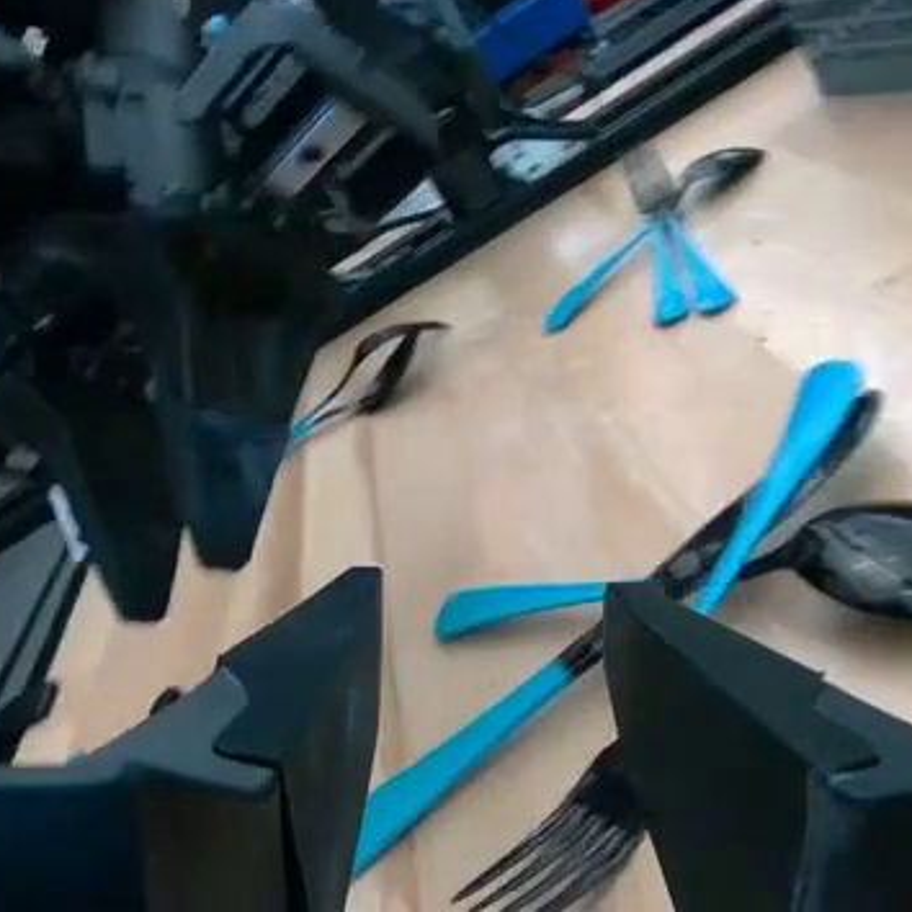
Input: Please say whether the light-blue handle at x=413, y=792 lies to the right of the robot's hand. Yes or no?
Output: No.
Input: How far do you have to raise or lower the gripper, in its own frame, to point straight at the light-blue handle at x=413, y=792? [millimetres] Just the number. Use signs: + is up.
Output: -137
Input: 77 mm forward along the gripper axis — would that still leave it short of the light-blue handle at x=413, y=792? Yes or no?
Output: Yes.
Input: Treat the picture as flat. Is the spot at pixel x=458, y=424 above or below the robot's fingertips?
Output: Above.
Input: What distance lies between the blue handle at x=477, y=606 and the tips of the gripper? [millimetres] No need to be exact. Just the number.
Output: 206
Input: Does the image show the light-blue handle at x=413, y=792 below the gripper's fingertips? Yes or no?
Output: Yes.
